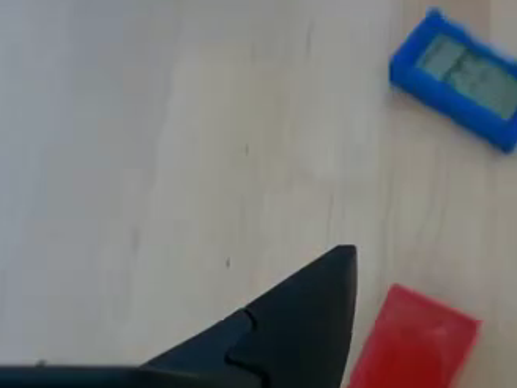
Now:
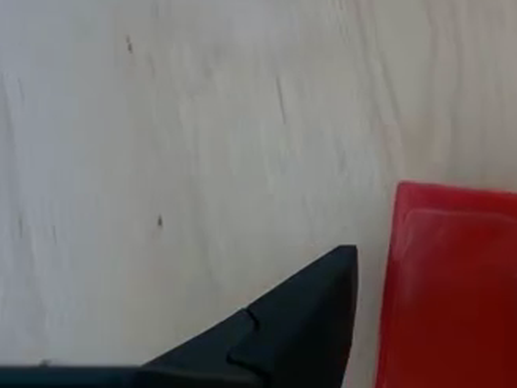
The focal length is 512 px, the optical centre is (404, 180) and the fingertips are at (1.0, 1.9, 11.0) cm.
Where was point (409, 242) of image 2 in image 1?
[388, 321]
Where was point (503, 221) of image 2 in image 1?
[446, 324]
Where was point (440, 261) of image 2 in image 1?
[402, 334]
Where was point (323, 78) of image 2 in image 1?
[359, 208]
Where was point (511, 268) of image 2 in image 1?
[442, 356]
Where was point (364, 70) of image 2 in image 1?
[385, 211]
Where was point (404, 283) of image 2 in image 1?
[376, 350]
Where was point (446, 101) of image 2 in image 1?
[428, 245]
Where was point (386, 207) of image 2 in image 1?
[379, 297]
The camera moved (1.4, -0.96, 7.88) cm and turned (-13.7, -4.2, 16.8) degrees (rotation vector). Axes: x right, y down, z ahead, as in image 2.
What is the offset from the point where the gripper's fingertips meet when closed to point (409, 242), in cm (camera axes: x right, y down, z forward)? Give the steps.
Same point in image 1: (388, 321)
Lens distortion: small
Without the rotation = (388, 321) rotated by (13.7, 4.2, -16.8) degrees = (448, 190)
Parallax in y = 190 - 242 = -52 px
Pixels from centre = 190 - 180 = 10 px
Depth = (focal length × move down - pixels from centre × move ahead) / parallax = (512 × (-0.96) - 10 × 7.88) / (-52) = (-491.52 - 78.8) / (-52) = -570.32 / (-52) = 11.0 cm
Right of the camera = (x - centre x) × depth / focal length = (409 - 404) × 11.0 / 512 = 0.1 cm
Down from the camera = (y - centre y) × depth / focal length = (242 - 180) × 11.0 / 512 = 1.3 cm
From the fingertips = (right, down, depth) - fingertips = (0.1, 1.3, 11.0) - (1.0, 1.9, 11.0) = (-0.9, -0.6, 0.0) cm
Between the fingers? yes
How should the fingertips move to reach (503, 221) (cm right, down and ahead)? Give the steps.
Same point in image 1: (446, 324)
Lens distortion: small
Without the rotation = (446, 324) rotated by (13.7, 4.2, -16.8) degrees = (503, 177)
Parallax in y = 177 - 221 = -44 px
Pixels from centre = 177 - 180 = -3 px
Depth = (focal length × move down - pixels from centre × move ahead) / parallax = (512 × (-0.96) - (-3) × 7.88) / (-44) = (-491.52 - (-23.64)) / (-44) = -467.88 / (-44) = 10.6 cm
Right of the camera = (x - centre x) × depth / focal length = (503 - 404) × 10.6 / 512 = 2.0 cm
Down from the camera = (y - centre y) × depth / focal length = (221 - 180) × 10.6 / 512 = 0.8 cm
From the fingertips = (right, down, depth) - fingertips = (2.0, 0.8, 10.6) - (1.0, 1.9, 11.0) = (1.0, -1.1, -0.4) cm
Between the fingers? maybe
